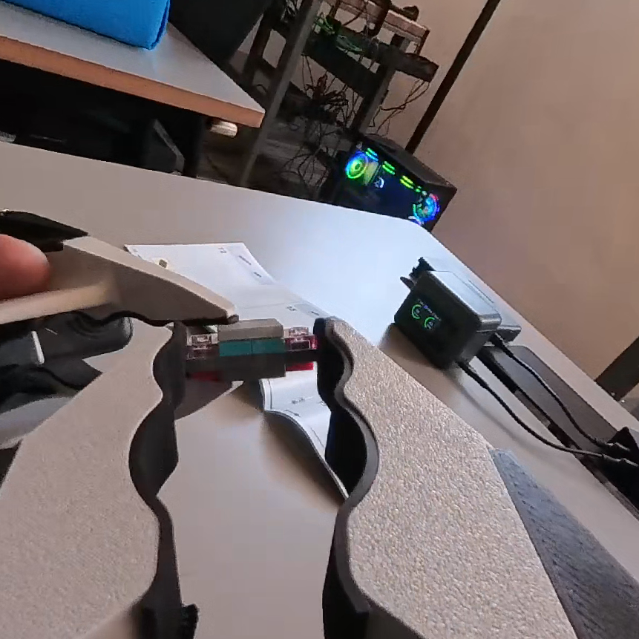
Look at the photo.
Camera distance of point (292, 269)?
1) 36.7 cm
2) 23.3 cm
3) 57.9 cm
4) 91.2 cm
3
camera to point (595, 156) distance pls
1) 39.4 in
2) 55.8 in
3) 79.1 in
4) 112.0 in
4
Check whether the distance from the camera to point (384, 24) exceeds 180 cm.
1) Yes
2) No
1
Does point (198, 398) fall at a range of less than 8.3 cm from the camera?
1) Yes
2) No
2
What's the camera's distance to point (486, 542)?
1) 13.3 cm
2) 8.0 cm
2
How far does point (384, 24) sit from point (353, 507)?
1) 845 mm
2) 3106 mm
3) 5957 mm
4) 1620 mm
2
